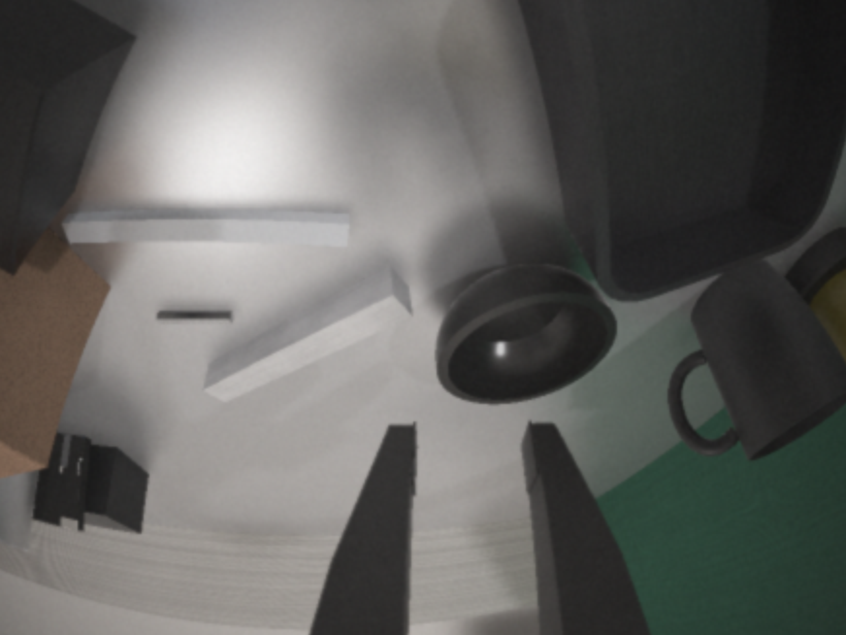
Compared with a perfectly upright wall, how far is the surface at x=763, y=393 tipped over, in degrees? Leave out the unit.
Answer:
1
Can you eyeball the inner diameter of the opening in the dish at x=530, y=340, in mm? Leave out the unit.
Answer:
72
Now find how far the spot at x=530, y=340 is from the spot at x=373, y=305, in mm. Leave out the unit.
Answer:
93
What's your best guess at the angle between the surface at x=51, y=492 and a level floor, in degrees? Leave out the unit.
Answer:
80
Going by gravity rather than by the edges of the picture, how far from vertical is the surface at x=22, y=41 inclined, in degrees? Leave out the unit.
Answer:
0
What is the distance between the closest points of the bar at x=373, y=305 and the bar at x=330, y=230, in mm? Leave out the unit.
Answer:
22
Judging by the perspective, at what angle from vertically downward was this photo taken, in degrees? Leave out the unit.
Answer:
50
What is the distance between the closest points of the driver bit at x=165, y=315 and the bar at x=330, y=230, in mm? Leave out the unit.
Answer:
43
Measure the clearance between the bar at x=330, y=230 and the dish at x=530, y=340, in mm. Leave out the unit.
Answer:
48
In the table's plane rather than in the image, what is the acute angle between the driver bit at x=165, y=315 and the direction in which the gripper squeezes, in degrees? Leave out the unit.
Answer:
10
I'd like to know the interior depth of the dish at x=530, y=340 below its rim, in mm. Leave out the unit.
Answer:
28
